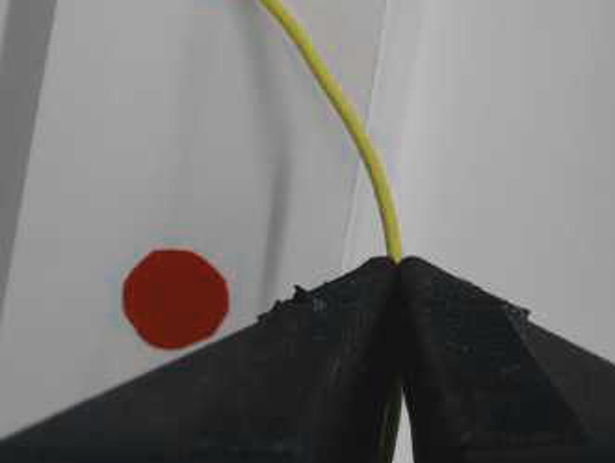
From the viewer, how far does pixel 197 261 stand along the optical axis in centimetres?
19.0

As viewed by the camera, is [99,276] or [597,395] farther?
[99,276]

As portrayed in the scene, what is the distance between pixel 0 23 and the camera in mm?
212

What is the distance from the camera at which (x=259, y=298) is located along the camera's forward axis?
190 mm

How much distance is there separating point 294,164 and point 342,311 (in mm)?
69

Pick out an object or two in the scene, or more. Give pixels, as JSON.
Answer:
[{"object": "solder", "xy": [335, 103]}]

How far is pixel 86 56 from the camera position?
0.626 ft

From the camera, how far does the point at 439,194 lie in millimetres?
212

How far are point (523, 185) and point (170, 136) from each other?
2.55 inches

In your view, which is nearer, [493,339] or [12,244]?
[493,339]

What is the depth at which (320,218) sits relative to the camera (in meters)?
0.190

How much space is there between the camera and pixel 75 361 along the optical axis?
192mm

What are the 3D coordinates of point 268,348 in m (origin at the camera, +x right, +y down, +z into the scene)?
(-0.003, 0.011, 0.107)

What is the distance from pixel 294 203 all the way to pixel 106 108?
0.110 ft

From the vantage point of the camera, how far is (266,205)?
19.0cm

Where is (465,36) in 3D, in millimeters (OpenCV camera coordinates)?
(29, -35, 213)

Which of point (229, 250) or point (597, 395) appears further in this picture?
point (229, 250)
